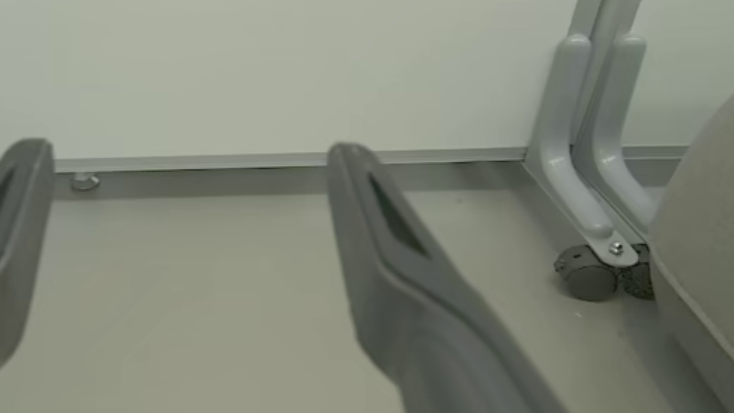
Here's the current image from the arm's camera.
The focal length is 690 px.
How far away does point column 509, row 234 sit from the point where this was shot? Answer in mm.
951
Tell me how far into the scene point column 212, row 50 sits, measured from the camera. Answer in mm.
770
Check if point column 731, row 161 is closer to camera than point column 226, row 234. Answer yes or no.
yes
